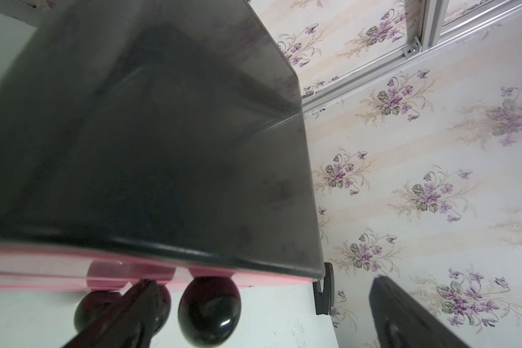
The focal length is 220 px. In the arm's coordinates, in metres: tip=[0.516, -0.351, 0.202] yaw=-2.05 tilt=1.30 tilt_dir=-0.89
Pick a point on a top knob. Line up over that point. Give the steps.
Top knob: at (210, 310)
Where the gripper would land: (223, 293)
Error right in the picture: about -0.004 m
Error up in the picture: about -0.007 m
Picture right, in the arm's axes = (cos(yaw), sin(yaw)) = (cos(-2.05), sin(-2.05)) = (-0.461, -0.887)
Picture up, in the arm's axes = (-sin(yaw), cos(yaw)) = (0.887, -0.461)
Move = error right * picture right + error up * picture up = -0.004 * (-0.461, -0.887) + (-0.007) * (0.887, -0.461) = (-0.004, 0.007) m
New position = tip + move = (0.516, -0.351) + (-0.004, 0.007) = (0.512, -0.344) m
Distance to move = sqrt((-0.004)^2 + 0.007^2) = 0.008 m
Already lined up (within 0.02 m)? 0.008 < 0.02, so yes
